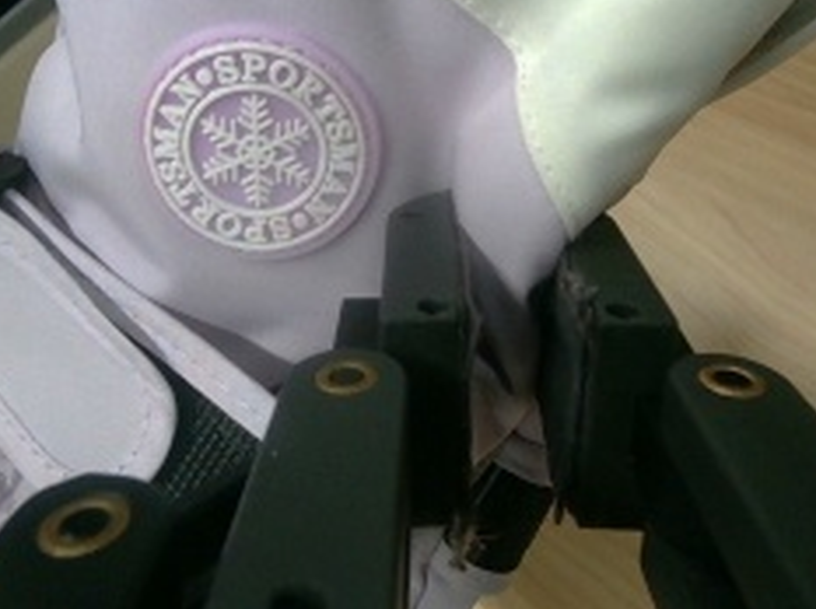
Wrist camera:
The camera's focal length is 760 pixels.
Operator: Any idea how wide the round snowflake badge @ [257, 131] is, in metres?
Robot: approx. 0.026 metres
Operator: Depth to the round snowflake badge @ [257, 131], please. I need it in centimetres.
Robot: approx. 8.3 centimetres
